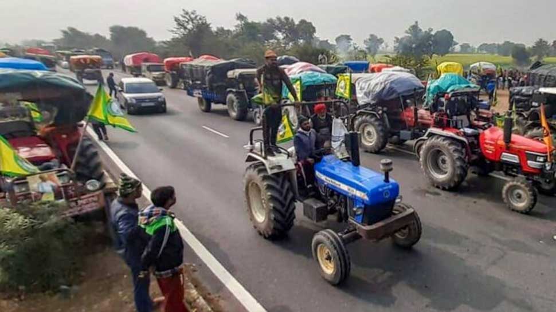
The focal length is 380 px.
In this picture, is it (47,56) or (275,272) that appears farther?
(47,56)

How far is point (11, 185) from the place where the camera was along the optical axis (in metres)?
4.87

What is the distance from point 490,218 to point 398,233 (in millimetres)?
2134

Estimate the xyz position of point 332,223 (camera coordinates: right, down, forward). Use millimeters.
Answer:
(904, 1116, 6262)

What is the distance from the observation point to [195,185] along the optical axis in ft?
27.7

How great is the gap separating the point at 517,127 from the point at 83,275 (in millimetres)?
11408

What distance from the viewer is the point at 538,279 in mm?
4801

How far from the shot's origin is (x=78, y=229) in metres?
4.86

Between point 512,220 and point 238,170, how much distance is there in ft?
19.2

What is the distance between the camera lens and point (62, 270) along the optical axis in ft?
14.9

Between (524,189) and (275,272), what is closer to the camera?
(275,272)

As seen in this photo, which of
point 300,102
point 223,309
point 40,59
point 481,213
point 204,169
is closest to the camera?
point 223,309

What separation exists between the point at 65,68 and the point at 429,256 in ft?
155

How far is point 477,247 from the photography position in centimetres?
561

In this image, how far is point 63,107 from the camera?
6.50 m

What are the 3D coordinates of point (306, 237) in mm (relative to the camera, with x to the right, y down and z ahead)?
(444, 1281, 5930)

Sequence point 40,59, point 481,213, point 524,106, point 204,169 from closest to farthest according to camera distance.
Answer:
1. point 481,213
2. point 204,169
3. point 524,106
4. point 40,59

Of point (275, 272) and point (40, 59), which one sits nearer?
point (275, 272)

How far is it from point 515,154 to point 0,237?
25.9 feet

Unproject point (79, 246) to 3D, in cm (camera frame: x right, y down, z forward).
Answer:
(-261, 119, 498)

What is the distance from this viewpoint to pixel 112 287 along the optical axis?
4.53m

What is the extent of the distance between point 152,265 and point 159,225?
1.39ft

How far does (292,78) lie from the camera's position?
13.9 meters
